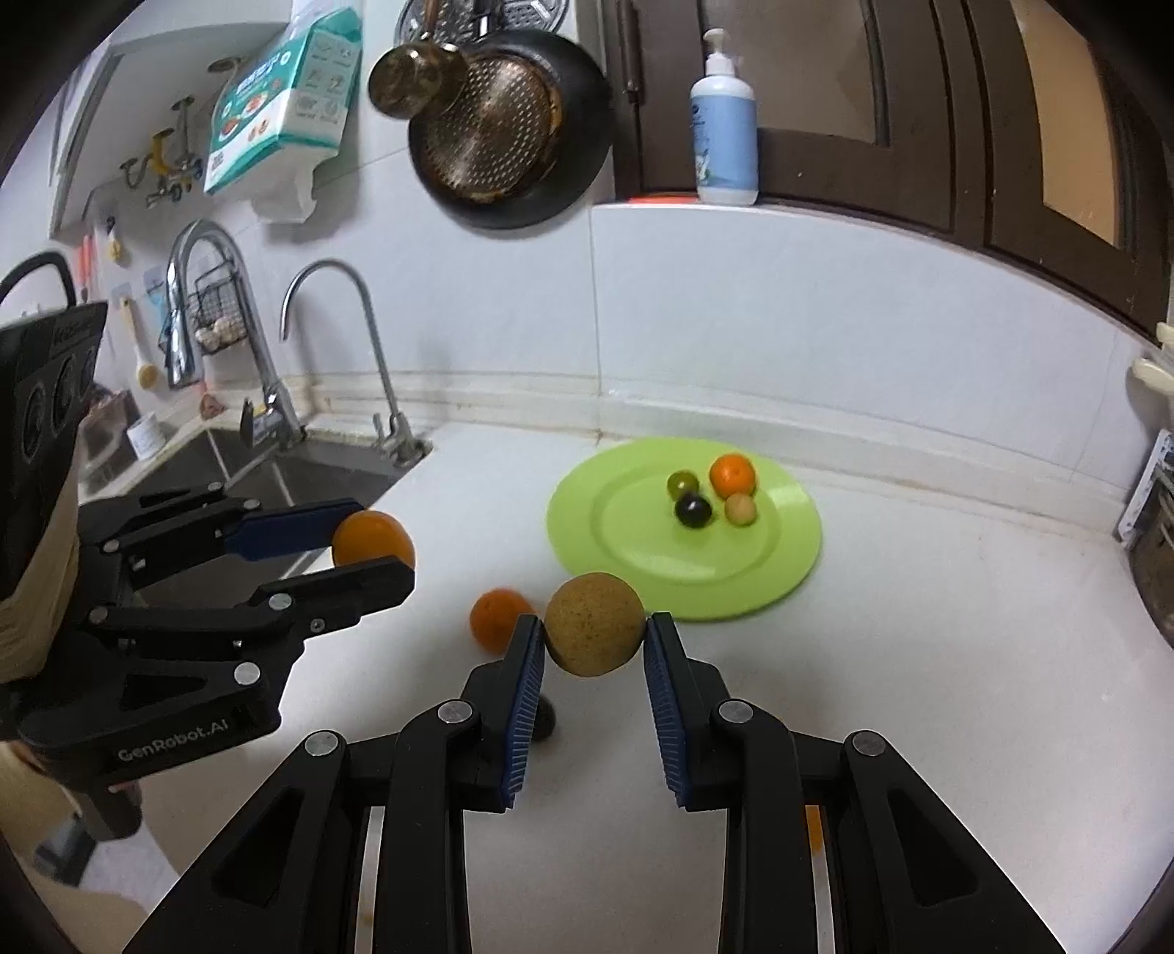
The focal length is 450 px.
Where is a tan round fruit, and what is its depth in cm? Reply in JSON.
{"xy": [593, 621], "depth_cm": 10.7}
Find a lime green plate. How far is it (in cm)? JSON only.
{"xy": [609, 514], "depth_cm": 37.0}
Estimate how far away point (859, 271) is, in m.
0.30
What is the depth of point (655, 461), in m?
0.41
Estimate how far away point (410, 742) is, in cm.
6.5
